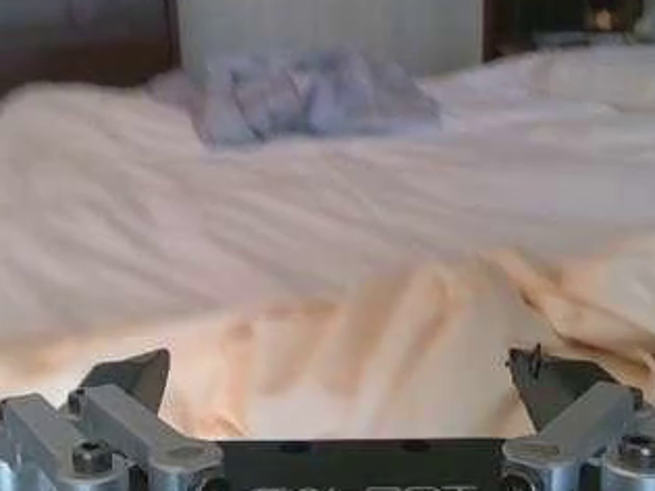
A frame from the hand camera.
Which object, the clothes located at column 562, row 338 or the point at column 225, row 80, has more distance to the camera? the point at column 225, row 80
From the point at column 620, row 154, how far is the clothes located at column 562, row 338? 28.0 in
The point at column 200, row 26 and the point at column 506, row 298: which is further from the camera? the point at column 200, row 26
What's the depth to the point at column 620, row 154? 41.9 in
